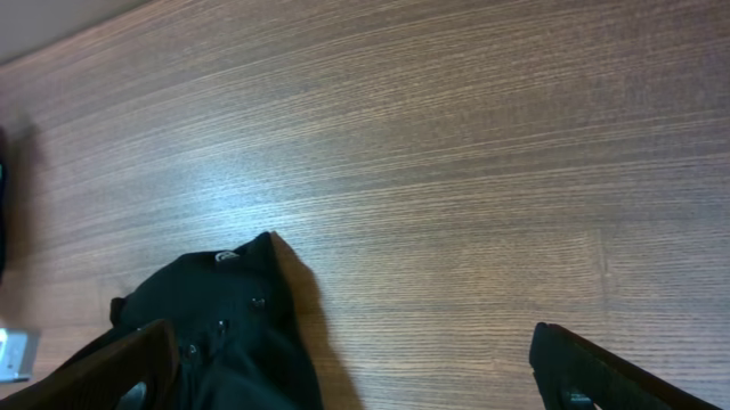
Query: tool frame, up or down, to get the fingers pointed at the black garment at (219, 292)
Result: Down.
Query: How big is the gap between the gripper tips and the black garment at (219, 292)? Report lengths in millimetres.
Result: 245 millimetres.
